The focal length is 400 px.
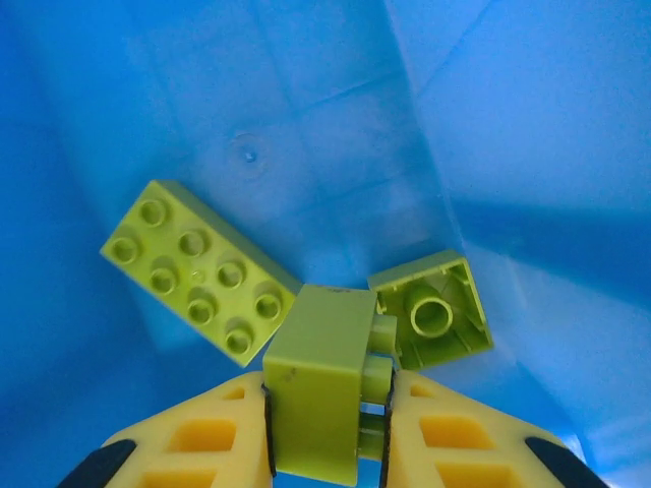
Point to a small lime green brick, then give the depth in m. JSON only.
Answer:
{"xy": [317, 371], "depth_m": 0.076}

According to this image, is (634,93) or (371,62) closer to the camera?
(634,93)

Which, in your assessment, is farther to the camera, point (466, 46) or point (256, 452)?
point (466, 46)

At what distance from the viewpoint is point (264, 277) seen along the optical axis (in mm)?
131

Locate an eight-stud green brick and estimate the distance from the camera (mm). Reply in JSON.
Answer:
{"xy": [198, 269], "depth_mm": 132}

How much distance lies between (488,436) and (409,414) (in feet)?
0.043

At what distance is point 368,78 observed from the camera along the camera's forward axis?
13.9 centimetres

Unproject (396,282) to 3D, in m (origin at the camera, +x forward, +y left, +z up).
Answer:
(0.128, -0.024, -0.012)

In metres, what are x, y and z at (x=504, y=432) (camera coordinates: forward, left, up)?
(0.064, -0.030, -0.030)

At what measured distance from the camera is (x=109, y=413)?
12.4 cm

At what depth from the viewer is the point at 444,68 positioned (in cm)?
11.0

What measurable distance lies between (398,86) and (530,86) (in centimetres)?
7.2

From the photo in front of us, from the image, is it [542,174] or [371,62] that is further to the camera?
[371,62]

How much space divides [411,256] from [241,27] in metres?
0.101

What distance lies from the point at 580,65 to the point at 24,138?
0.500 feet

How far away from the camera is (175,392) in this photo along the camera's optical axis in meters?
0.157

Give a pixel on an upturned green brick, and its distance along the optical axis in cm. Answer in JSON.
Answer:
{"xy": [432, 320], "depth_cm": 13.1}

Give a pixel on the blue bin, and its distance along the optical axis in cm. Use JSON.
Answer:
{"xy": [305, 92], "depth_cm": 14.1}

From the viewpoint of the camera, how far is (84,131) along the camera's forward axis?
147mm

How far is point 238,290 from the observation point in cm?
13.2

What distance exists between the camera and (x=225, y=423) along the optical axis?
0.069m
